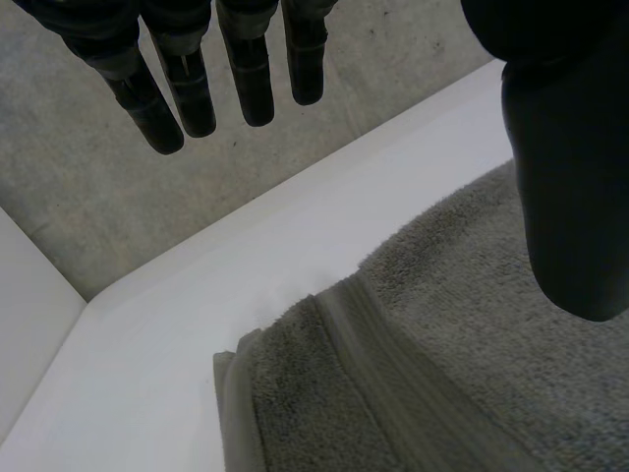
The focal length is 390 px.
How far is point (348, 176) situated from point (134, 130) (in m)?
0.358

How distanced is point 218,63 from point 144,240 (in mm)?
322

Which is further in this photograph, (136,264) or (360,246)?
(136,264)

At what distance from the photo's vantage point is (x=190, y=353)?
1.052 ft

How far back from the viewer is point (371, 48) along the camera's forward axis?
68.4 centimetres

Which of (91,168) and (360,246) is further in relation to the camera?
(91,168)

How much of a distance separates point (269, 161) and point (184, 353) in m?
0.435

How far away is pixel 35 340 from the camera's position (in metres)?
0.489

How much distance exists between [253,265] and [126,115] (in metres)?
0.374

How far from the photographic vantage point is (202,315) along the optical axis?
0.373 metres

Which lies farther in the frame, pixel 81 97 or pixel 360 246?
pixel 81 97

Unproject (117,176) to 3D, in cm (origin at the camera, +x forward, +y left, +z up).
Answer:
(62.7, 32.4, 10.3)

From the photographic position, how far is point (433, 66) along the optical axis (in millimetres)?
725

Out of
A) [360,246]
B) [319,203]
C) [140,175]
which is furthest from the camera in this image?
[140,175]

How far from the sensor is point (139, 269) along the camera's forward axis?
656 mm

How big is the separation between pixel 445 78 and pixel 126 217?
63.9cm

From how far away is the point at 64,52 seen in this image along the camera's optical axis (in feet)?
1.841

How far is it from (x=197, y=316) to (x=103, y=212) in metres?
0.370

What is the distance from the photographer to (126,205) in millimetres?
643

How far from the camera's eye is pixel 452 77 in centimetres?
74.1

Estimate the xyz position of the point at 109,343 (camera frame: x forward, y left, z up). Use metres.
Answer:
(0.434, 0.233, -0.118)

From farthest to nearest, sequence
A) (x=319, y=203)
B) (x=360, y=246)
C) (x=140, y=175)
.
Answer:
(x=140, y=175) → (x=319, y=203) → (x=360, y=246)

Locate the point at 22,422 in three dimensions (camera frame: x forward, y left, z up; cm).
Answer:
(38.4, 29.4, -18.4)
